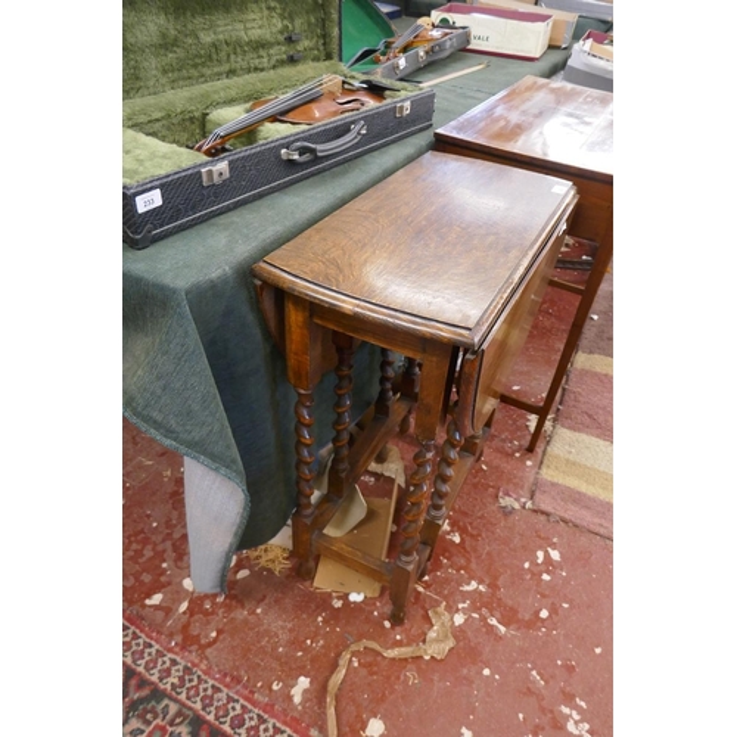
What's the distance from my viewpoint to the cardboard box at (593, 62) in m?
2.65
